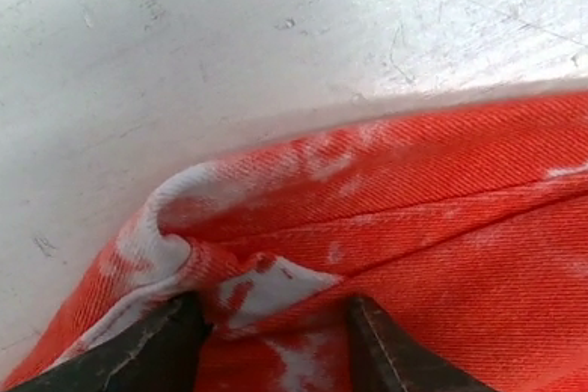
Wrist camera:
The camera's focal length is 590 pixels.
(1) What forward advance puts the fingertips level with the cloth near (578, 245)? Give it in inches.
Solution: 0.2 inches
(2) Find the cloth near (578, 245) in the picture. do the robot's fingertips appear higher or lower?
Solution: lower
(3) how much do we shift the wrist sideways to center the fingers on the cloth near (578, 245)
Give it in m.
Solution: 0.072 metres right
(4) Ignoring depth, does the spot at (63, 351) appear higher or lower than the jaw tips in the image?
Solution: lower
